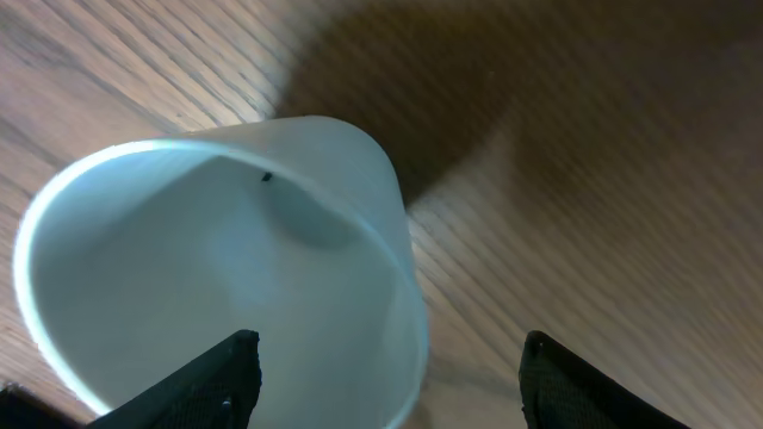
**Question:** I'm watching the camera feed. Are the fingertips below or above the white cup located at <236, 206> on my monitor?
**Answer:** below

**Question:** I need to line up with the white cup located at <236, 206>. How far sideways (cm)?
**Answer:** 5.4 cm to the left

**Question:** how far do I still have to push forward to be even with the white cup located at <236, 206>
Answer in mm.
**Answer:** ~54 mm

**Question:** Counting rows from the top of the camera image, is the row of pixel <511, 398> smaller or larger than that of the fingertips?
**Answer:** larger

